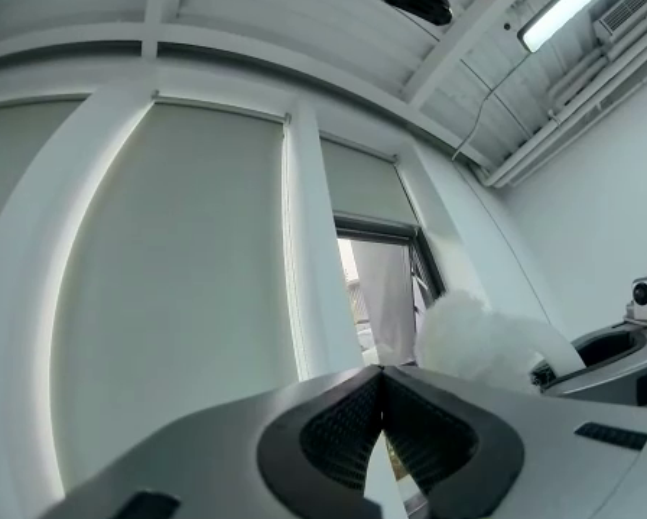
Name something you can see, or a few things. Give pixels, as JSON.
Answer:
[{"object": "duster", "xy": [485, 339]}]

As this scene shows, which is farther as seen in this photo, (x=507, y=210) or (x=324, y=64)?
(x=507, y=210)

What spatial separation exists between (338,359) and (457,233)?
91.2 centimetres

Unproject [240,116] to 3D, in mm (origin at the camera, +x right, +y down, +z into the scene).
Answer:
(-474, -752, 1067)

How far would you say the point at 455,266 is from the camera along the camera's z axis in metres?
0.989

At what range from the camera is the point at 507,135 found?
150.7 centimetres

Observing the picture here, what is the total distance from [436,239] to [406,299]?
398mm

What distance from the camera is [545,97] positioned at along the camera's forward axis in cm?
105.9

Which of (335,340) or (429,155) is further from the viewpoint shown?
(429,155)

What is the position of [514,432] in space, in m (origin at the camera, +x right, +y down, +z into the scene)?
(0.049, 0.049, 0.034)

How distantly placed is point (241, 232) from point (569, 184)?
2.689 metres

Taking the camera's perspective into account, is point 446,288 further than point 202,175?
Yes

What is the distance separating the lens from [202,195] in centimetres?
77.4

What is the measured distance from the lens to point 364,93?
1138 mm

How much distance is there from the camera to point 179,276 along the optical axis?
622mm

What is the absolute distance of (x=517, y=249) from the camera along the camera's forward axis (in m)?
1.295

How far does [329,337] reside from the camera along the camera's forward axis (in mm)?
495

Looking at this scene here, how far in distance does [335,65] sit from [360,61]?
15.7 centimetres
